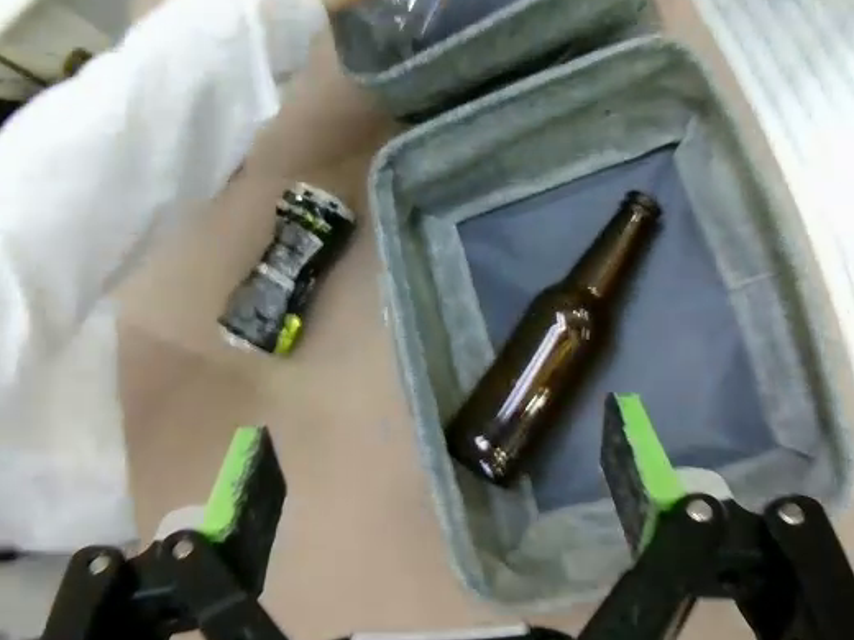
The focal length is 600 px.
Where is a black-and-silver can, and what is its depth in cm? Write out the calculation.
Pixel: (283, 269)
Opposite edges: (248, 346), (328, 193)
Size in pixels = sqrt((328 - 248)^2 + (346 - 193)^2) = 173 px
Physical size ≈ 12.5 cm
Depth = focal length * physical size / size in pixels = 600 * 12.5 / 173 = 43.4 cm
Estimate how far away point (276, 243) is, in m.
0.438
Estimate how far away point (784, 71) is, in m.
0.476
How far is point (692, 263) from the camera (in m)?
0.348
